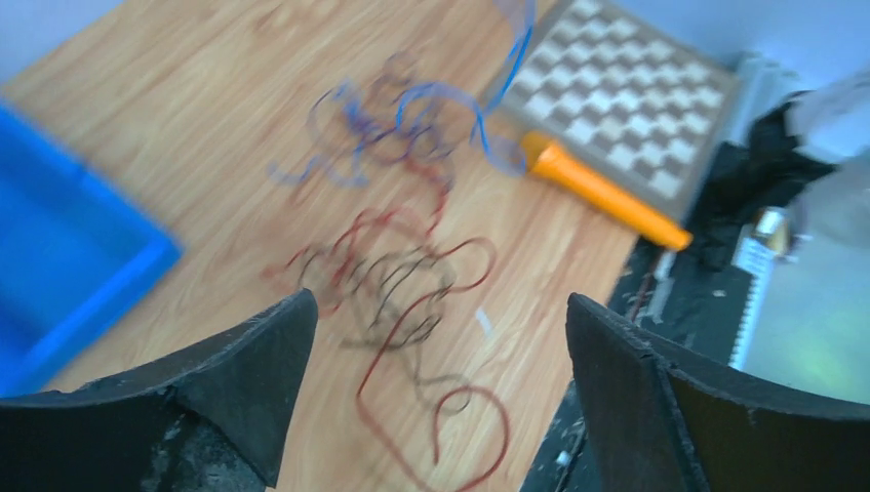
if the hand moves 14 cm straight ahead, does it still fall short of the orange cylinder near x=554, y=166 yes
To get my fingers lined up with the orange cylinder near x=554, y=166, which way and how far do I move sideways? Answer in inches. The off-center distance of the orange cylinder near x=554, y=166 from the gripper centerline is 5.2 in to the right.
